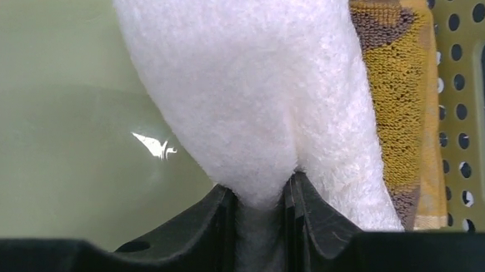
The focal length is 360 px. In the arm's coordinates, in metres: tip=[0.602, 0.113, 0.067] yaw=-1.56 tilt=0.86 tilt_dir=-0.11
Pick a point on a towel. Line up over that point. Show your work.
Towel: at (232, 6)
Where the gripper would land: (262, 180)
Error right in the picture ~ -0.013 m
Error up in the picture ~ 0.055 m
Picture right, in the arm's axes = (cos(yaw), sin(yaw)) = (cos(-1.56), sin(-1.56)) = (0.011, -1.000)
Picture up, in the arm's axes = (-sin(yaw), cos(yaw)) = (1.000, 0.011)
Move = error right * picture right + error up * picture up = -0.013 * (0.011, -1.000) + 0.055 * (1.000, 0.011) = (0.055, 0.014) m
Goal = tip + move = (0.602, 0.113) + (0.055, 0.014) = (0.657, 0.127) m
Distance to move = sqrt(0.055**2 + 0.014**2) = 0.057 m
Already lined up (within 0.02 m)? 0.057 >= 0.02, so no
